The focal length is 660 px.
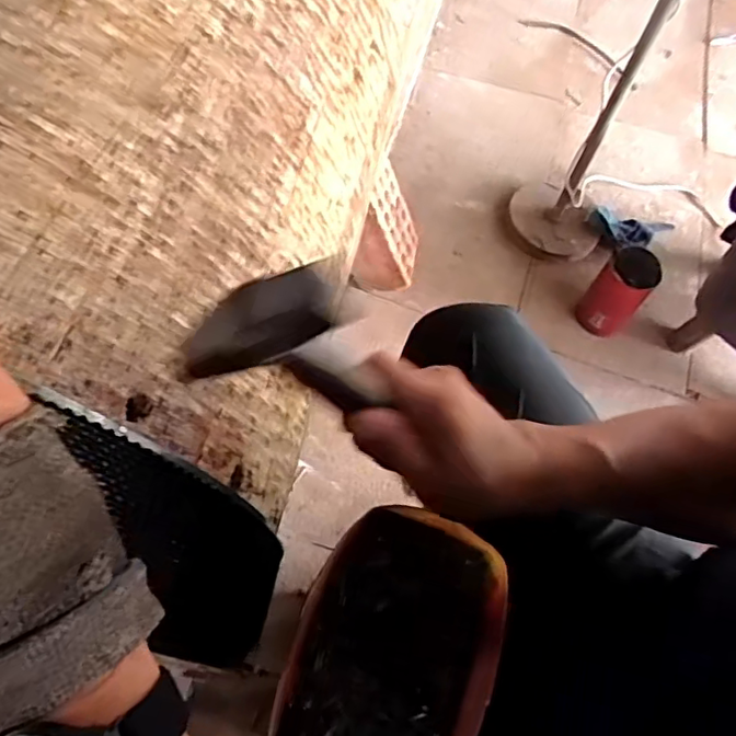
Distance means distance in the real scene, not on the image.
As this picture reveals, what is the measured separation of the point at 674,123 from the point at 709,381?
58.9 centimetres

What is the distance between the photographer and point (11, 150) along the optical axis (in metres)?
0.31

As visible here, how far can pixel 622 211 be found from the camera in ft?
4.06

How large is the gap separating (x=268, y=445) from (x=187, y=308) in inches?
4.62

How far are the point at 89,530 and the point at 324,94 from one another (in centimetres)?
37.9

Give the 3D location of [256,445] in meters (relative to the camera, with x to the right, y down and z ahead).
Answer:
(-0.072, 0.050, 0.426)

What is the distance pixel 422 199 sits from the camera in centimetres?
120.3

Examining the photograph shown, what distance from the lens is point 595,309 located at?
3.539 feet

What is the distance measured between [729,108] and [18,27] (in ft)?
4.79

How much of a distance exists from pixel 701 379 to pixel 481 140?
23.79 inches

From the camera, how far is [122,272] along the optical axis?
33.7 cm

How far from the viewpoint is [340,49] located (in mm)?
522

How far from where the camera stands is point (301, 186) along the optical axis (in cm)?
47.0

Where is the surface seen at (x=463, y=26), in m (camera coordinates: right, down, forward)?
(0.206, -0.735, 1.429)

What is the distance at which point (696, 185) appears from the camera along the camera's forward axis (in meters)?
1.27

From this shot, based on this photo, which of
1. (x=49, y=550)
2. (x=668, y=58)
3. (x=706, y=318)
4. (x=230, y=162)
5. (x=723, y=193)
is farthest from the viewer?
(x=668, y=58)

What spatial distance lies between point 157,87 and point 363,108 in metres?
0.24

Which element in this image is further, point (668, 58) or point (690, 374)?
point (668, 58)

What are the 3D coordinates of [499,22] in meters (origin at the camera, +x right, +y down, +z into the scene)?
(0.286, -0.748, 1.435)

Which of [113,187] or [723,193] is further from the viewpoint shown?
[723,193]

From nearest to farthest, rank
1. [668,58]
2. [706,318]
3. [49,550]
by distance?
1. [49,550]
2. [706,318]
3. [668,58]

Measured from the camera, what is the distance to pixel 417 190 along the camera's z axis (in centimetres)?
121.3

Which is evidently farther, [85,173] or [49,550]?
[85,173]
